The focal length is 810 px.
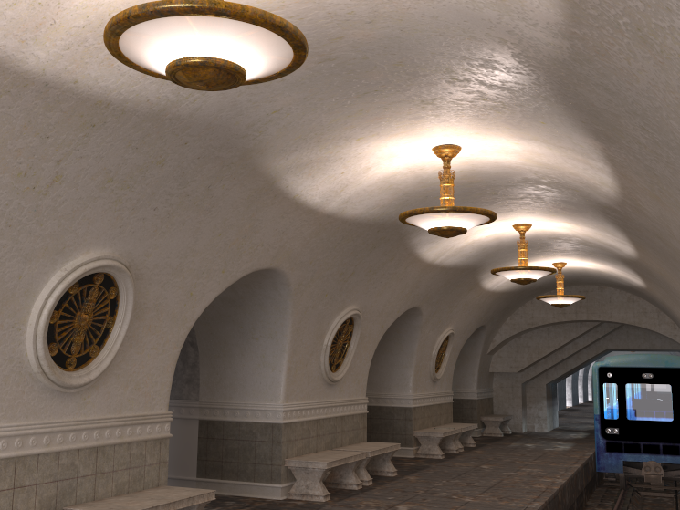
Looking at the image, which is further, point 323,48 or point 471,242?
point 471,242

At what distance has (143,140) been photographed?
625cm

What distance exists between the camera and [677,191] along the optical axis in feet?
20.3

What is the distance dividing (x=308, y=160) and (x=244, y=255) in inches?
56.8

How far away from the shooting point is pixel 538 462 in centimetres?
1585

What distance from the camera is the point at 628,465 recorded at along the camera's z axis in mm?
17788

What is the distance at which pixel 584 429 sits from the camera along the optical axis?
25488mm

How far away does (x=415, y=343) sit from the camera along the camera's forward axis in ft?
53.2

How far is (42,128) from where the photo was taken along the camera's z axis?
5436 mm

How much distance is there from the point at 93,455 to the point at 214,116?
10.6ft

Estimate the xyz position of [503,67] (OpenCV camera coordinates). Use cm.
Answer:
(116, -134, 575)

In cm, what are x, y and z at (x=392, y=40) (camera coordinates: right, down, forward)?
(37, -152, 571)

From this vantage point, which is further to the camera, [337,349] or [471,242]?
[471,242]

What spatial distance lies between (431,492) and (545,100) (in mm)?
7070

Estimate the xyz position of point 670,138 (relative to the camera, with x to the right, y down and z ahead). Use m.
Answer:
(2.02, -0.72, 4.99)

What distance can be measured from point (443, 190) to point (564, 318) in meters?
14.5

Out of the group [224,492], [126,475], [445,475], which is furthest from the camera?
[445,475]

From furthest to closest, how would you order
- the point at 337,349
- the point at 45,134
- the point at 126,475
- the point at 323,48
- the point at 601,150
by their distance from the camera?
the point at 337,349 → the point at 126,475 → the point at 601,150 → the point at 323,48 → the point at 45,134

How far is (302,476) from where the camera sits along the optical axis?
35.3 feet

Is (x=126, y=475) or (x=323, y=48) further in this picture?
(x=126, y=475)

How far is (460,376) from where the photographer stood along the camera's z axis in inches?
869

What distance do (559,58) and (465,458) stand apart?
40.7ft

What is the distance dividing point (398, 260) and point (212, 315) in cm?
313
